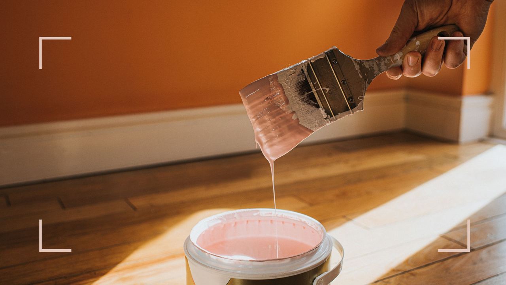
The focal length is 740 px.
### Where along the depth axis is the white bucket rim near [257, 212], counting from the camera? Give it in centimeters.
Its depth is about 80.3 centimeters.

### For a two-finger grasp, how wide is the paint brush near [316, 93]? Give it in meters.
roughly 0.068 meters

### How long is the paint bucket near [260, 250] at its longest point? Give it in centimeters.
16.6 centimeters end to end.

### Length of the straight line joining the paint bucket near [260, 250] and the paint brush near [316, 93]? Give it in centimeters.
Estimated: 18.4 centimeters.

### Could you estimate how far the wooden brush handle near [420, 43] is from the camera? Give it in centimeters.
79.4 centimeters.

